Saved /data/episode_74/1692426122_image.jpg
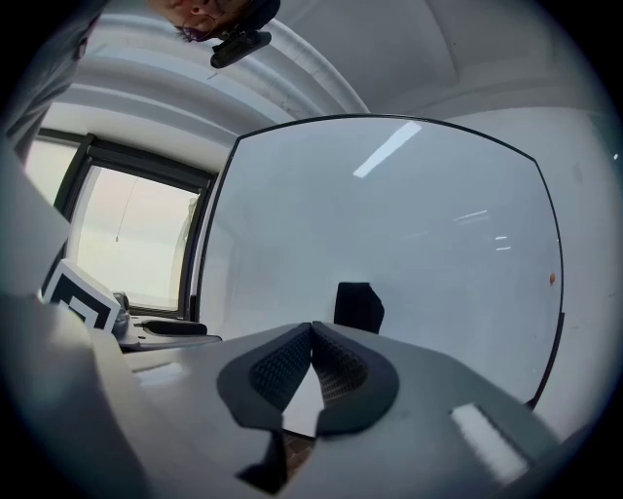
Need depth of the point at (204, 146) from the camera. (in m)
0.543 metres.

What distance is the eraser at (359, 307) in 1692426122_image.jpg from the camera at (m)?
0.218 metres.

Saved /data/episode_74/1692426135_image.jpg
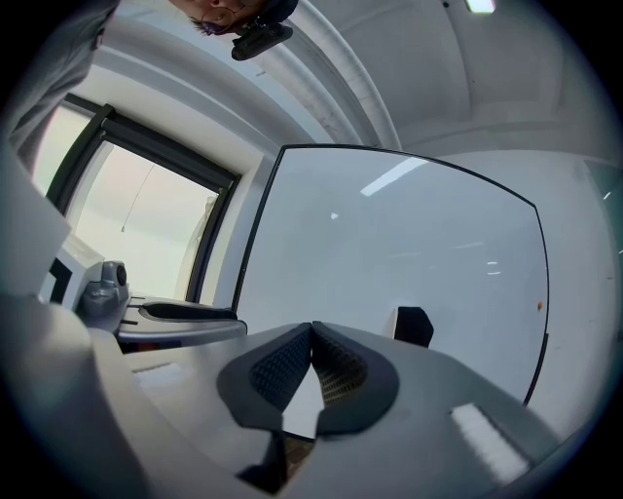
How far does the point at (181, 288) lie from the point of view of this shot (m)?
0.609 metres.

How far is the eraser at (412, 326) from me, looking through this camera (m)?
0.239 metres.

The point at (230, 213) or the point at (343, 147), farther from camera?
The point at (230, 213).

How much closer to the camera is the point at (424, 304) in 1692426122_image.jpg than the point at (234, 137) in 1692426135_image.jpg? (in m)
0.295 metres.

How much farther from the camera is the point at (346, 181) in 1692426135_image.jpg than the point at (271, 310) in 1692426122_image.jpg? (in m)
0.098 metres.

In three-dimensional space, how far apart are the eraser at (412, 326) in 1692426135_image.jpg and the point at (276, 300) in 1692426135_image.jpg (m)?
0.303 metres.

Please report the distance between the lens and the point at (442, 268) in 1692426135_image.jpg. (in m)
0.290 metres.

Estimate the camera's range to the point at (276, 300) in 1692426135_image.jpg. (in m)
0.338 metres.

